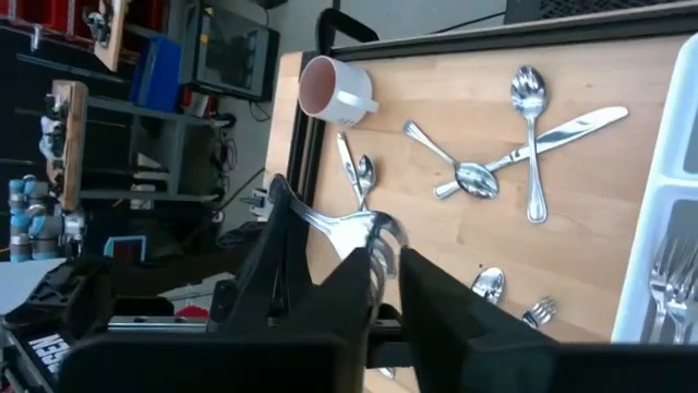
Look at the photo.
How much does the white mug near <335, 93> measure along its longest side?
Answer: approximately 13.8 cm
So how far away from us is the knife near <597, 119> in this picture?
Answer: approximately 36.8 cm
Tell me the distance between the fork near <680, 295> and the white mug near <335, 93>.
Answer: approximately 45.3 cm
